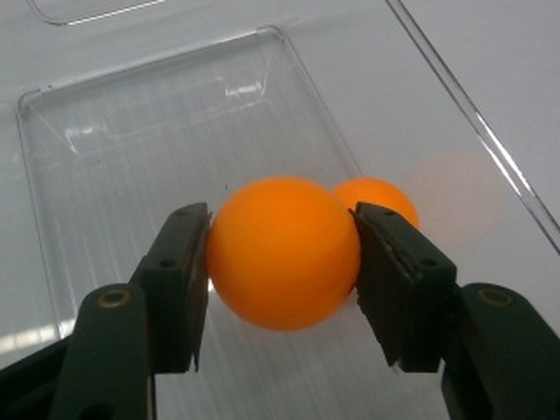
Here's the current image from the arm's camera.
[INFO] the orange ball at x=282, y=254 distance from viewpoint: 8cm
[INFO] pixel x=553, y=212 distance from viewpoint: 20cm
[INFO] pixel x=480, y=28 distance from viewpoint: 24cm
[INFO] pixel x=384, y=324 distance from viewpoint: 8cm
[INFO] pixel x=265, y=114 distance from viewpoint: 20cm
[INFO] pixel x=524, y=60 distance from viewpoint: 23cm
